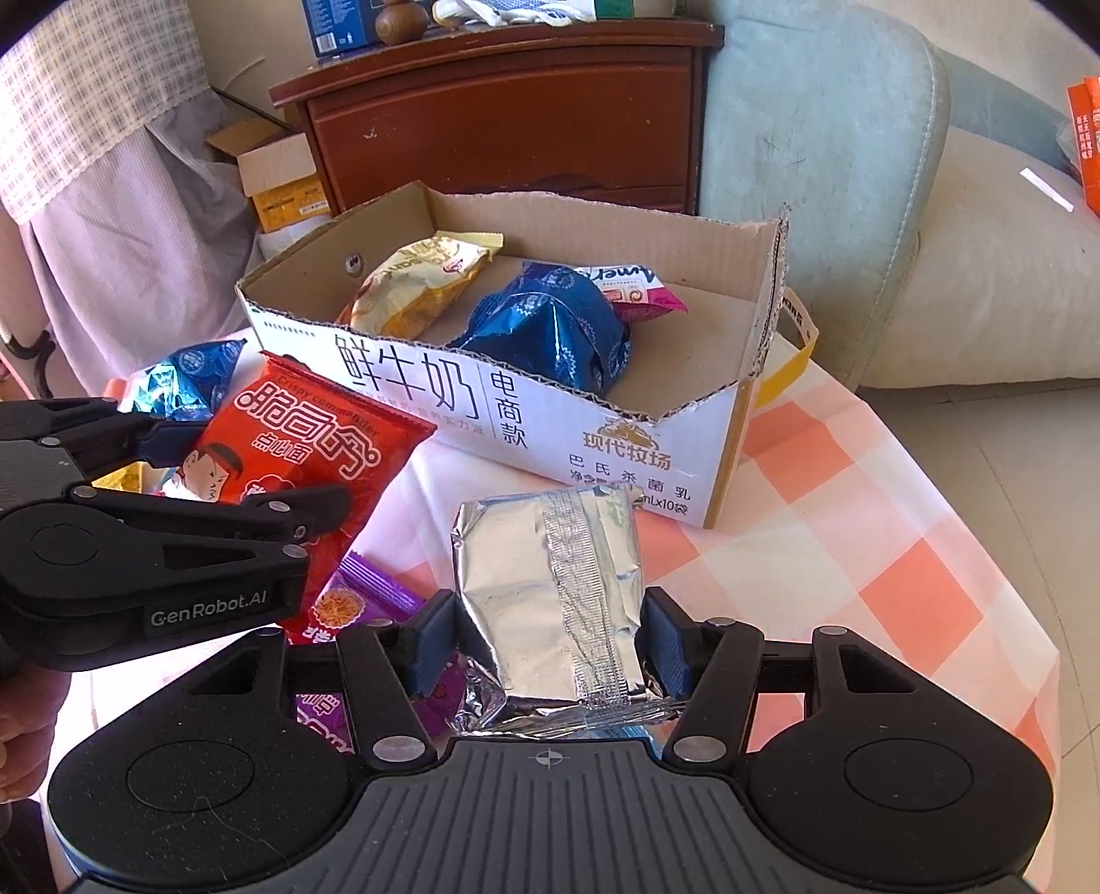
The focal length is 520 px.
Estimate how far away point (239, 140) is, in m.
0.55
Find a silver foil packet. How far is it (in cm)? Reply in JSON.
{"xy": [548, 569], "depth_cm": 13.2}
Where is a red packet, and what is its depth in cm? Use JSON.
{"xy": [295, 430], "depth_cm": 18.2}
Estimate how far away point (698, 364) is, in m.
0.28
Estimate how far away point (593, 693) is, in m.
0.11
